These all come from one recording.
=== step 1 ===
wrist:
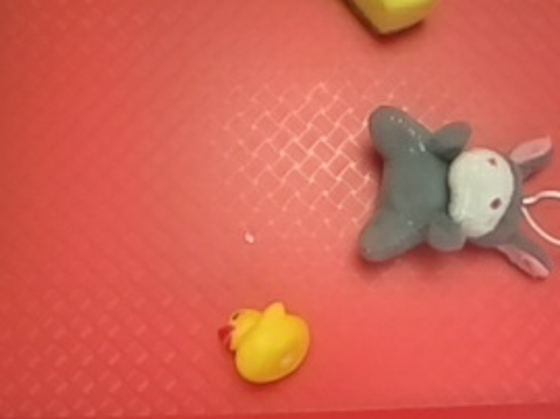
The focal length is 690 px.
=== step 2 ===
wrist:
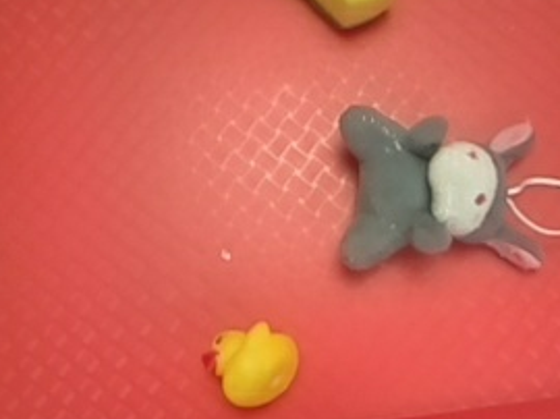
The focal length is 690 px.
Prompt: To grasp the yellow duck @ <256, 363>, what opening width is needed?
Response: It measures about 32 mm.

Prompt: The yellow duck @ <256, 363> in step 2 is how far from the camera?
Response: It's roughly 251 mm from the lens.

